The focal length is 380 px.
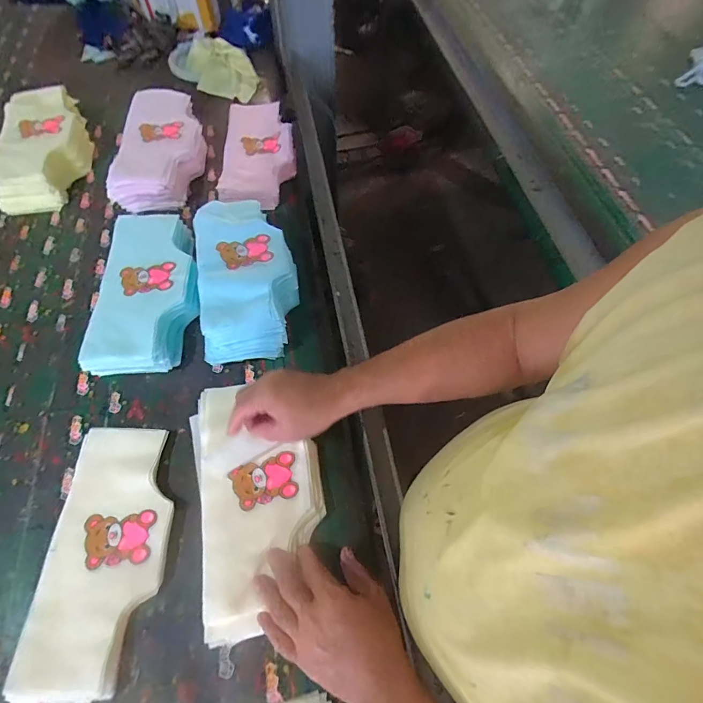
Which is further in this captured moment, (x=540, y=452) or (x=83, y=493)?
(x=83, y=493)

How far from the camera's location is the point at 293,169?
81.9 cm

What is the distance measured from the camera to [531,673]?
25.6 centimetres

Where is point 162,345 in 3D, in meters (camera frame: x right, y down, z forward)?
(-0.285, -0.009, 0.574)

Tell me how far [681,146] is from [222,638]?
136.9 cm

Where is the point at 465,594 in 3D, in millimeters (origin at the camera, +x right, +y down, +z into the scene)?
(95, 201, 316)

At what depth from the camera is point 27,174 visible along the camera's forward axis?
74.0cm

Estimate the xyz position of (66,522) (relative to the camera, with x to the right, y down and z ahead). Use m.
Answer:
(-0.359, 0.215, 0.480)

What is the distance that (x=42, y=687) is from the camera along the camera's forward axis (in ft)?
1.33

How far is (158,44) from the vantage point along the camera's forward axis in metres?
1.09

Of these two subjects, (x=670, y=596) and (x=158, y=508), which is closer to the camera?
(x=670, y=596)

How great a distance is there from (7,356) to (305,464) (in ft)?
1.71

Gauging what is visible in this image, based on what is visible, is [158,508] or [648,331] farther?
[158,508]

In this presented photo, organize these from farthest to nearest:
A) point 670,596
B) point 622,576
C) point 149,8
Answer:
point 149,8 > point 622,576 > point 670,596

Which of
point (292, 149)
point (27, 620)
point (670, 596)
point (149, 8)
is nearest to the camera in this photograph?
point (670, 596)

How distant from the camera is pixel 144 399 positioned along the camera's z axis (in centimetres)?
58.0

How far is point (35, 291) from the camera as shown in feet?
2.22

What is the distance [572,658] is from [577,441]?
0.432 ft

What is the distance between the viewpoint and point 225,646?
1.418 feet

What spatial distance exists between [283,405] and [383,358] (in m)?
0.13

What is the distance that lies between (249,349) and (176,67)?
94.5cm

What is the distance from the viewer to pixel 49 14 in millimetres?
1217

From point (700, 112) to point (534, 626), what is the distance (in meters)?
1.45
